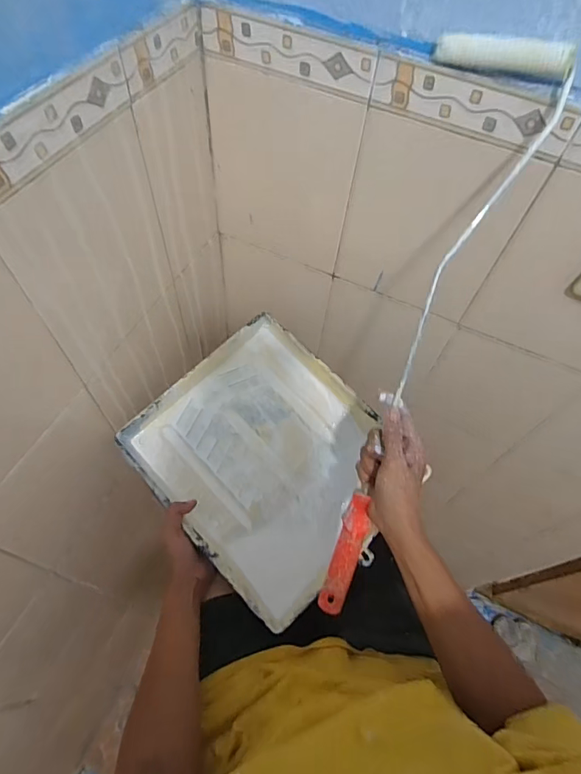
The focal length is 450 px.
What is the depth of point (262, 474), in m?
0.595
